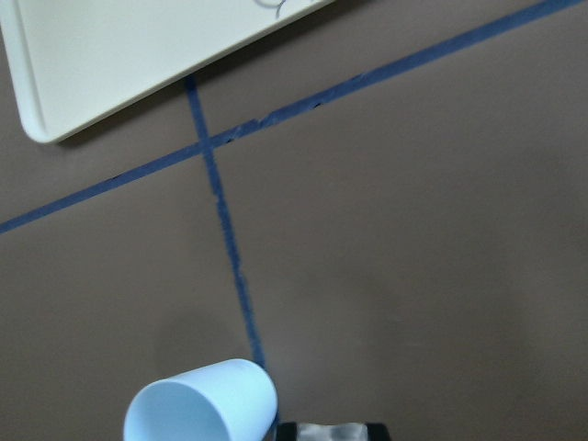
pixel (133, 132) depth from viewpoint ... 37 cm
depth separation pixel (404, 144) to pixel (171, 111) ... 7 cm
depth at pixel (466, 109) ... 27 cm
